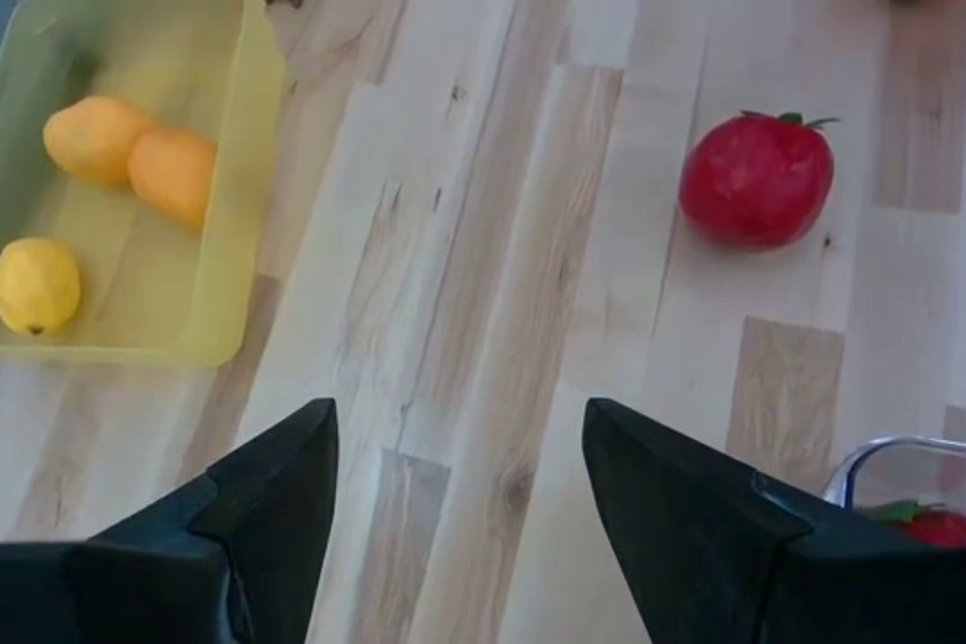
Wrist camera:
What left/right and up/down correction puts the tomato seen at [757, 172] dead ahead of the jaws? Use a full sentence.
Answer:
The sideways and vertical offset from the gripper's axis to the tomato seen at [757, 172] is 5.8 inches to the right and 1.3 inches up.
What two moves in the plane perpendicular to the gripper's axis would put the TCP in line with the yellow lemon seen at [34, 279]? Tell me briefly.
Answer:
Shift 9.8 inches to the left and 1.6 inches down.
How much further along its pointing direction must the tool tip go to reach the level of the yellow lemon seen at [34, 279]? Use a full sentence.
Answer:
Depth-wise, along the approach, the yellow lemon seen at [34, 279] lies in front of the fingers by 10.2 inches.
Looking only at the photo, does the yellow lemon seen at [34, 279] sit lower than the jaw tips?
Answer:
No.
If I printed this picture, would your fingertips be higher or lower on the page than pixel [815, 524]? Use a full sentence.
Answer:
In the picture, the fingertips appear higher than pixel [815, 524].
